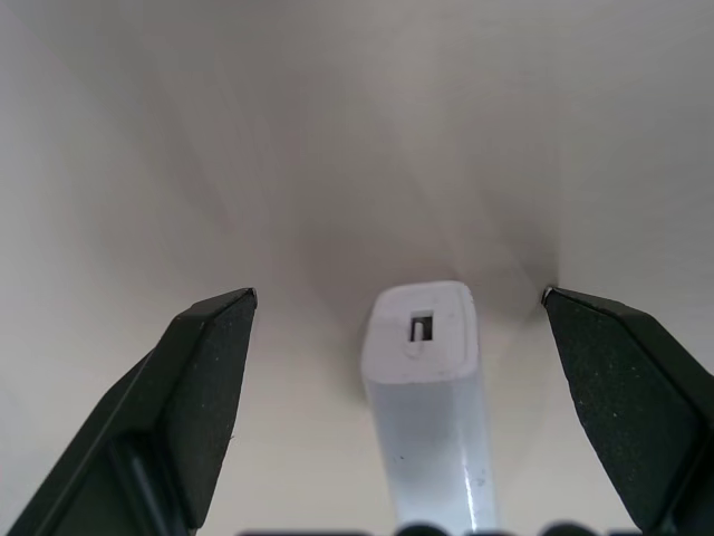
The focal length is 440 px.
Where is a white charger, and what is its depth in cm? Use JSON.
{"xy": [422, 374], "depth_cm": 8.5}
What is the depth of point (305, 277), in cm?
11.7
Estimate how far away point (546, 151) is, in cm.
9.3
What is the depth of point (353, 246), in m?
0.112
